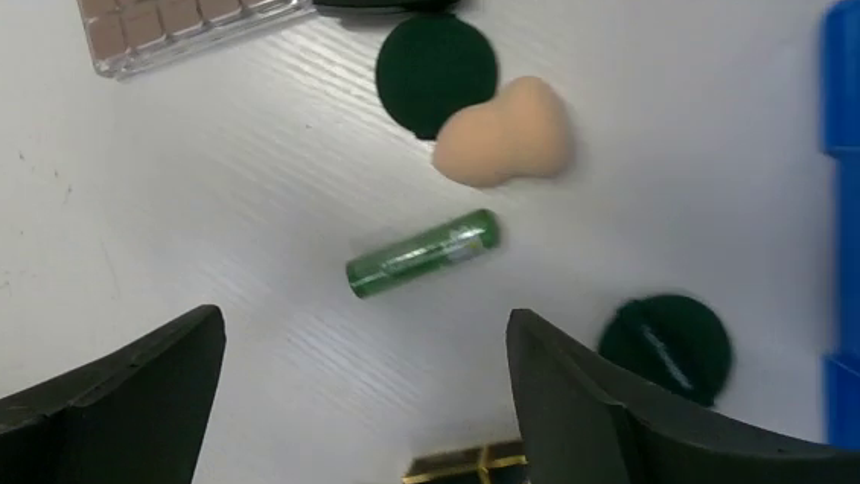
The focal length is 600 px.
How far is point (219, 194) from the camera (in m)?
0.294
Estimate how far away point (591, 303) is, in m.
0.255
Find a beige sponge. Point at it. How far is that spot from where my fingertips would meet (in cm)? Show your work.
Where the fingertips would meet: at (362, 320), depth ≈ 14.9 cm
Beige sponge: at (510, 137), depth ≈ 22.8 cm
Forward = object depth - fingertip depth = 22.8 - 14.9 = 7.9 cm
Right of the fingertips ≈ 5.3 cm
Down from the fingertips ≈ -6.0 cm
Total distance = √(forward² + right² + down²) = √(7.9² + 5.3² + (-6.0)²) = 11.2 cm
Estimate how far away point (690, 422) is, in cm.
7.8
